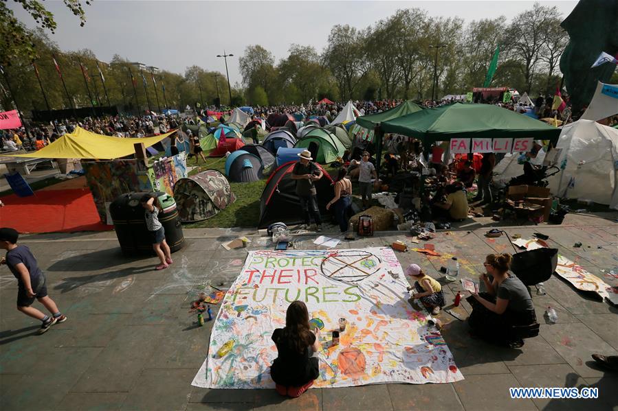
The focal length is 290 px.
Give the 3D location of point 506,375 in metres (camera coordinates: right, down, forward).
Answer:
(2.45, 2.12, 3.63)

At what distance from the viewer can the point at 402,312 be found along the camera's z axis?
4.80m

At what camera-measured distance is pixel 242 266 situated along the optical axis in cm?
639

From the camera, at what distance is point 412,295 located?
16.3 ft

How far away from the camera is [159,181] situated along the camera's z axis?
32.4 ft

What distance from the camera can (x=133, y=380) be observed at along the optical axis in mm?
3795

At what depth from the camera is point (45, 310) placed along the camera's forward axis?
5.43m

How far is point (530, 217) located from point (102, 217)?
1290 centimetres

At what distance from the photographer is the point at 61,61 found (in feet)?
146

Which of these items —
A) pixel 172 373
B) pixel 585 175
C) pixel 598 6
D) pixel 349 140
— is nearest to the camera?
pixel 172 373

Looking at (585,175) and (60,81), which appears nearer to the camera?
(585,175)

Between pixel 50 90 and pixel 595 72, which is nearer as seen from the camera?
pixel 595 72

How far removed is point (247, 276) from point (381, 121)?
8.49 metres

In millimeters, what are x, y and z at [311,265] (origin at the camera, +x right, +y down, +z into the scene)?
(59, 1293, 6234)

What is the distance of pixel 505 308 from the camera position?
382cm

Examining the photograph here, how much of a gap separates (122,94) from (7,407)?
75.3m

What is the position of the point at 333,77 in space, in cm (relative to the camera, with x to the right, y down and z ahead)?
(563, -3007, 6825)

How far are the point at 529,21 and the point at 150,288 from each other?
69221 mm

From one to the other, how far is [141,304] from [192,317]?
1.16m

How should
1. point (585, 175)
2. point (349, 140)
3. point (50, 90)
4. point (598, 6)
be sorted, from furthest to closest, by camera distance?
point (50, 90) > point (598, 6) > point (349, 140) > point (585, 175)

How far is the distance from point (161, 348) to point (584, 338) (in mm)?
6069

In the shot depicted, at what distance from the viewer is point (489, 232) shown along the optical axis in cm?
730

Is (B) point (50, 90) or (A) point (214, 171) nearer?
(A) point (214, 171)
